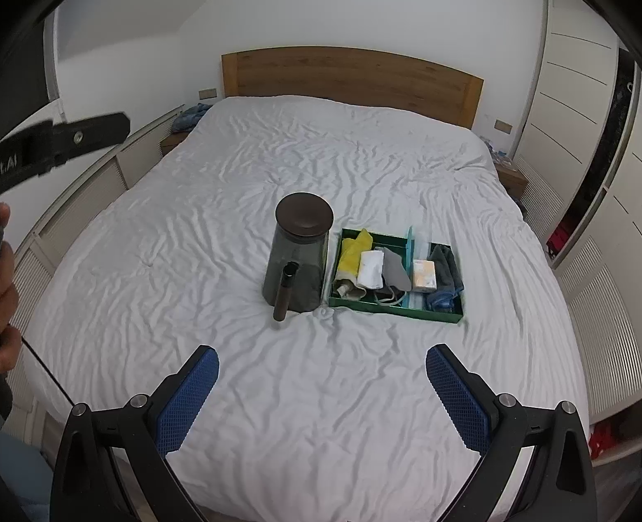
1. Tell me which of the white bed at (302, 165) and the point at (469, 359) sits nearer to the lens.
The point at (469, 359) is the nearer one.
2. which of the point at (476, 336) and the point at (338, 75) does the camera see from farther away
My answer is the point at (338, 75).
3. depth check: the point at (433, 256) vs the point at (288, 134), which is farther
Farther: the point at (288, 134)
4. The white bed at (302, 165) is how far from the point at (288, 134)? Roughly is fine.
It comes to 33 centimeters.
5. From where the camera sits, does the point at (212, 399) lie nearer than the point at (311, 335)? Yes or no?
Yes
